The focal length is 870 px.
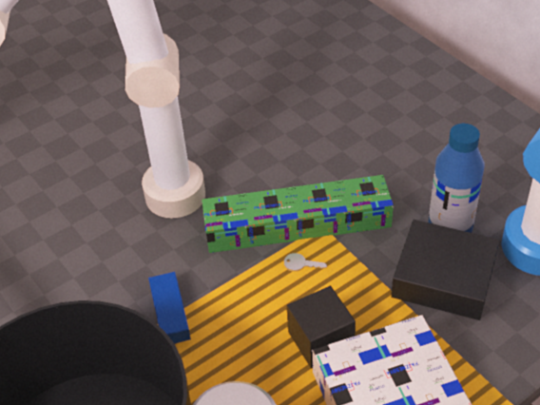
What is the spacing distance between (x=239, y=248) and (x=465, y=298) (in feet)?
0.83

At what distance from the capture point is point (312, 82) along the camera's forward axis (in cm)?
115.3

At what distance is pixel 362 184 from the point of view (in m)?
0.97

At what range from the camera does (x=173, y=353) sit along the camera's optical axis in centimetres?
74.7

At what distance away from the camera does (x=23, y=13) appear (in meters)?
1.29

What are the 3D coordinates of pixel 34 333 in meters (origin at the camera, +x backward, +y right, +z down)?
(-0.791, -0.210, 0.117)

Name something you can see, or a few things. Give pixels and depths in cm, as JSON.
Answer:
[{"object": "box", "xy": [395, 382], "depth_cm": 79.1}, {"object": "key", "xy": [300, 262], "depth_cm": 94.0}, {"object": "cube", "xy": [318, 321], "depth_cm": 83.1}, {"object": "bottle", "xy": [457, 180], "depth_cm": 88.6}]

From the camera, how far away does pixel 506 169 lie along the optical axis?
102.7cm

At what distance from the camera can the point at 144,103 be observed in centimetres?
87.7

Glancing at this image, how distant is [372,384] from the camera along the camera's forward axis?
0.79 m

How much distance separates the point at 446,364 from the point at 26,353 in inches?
15.07

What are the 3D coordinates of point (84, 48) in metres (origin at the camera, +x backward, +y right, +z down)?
(-1.223, -0.257, -0.213)

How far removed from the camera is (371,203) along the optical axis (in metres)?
0.95
